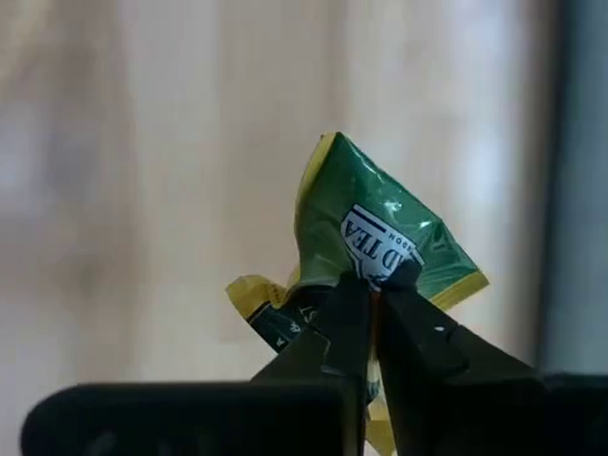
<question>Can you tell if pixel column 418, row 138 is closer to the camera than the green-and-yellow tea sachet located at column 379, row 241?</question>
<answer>no</answer>
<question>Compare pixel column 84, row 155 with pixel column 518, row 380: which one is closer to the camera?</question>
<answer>pixel column 518, row 380</answer>
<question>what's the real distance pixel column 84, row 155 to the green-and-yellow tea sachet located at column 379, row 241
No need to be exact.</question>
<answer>12 cm</answer>
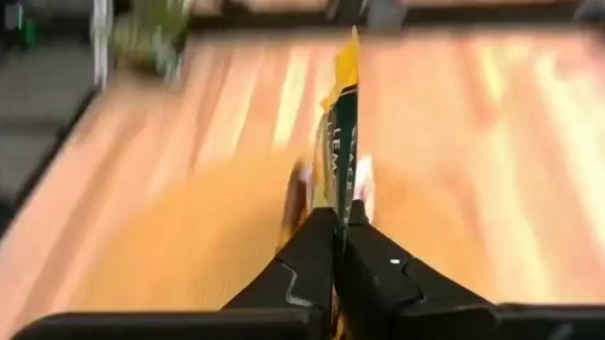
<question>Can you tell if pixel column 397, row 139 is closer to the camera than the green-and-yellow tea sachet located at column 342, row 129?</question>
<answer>no</answer>
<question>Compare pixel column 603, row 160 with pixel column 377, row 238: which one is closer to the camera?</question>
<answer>pixel column 377, row 238</answer>
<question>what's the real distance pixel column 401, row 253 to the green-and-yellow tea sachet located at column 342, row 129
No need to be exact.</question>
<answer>4 cm</answer>
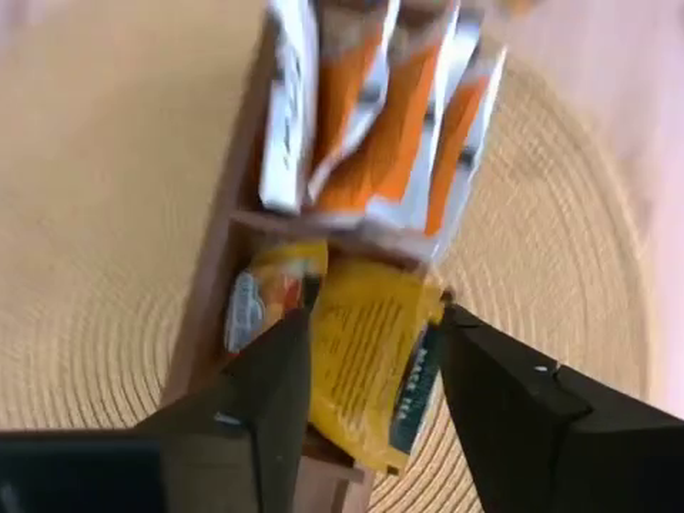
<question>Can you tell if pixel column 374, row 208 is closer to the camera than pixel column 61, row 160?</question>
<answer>yes</answer>
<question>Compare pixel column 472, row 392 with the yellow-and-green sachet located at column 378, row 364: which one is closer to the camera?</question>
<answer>pixel column 472, row 392</answer>
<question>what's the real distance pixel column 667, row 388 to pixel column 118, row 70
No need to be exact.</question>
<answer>29 cm</answer>
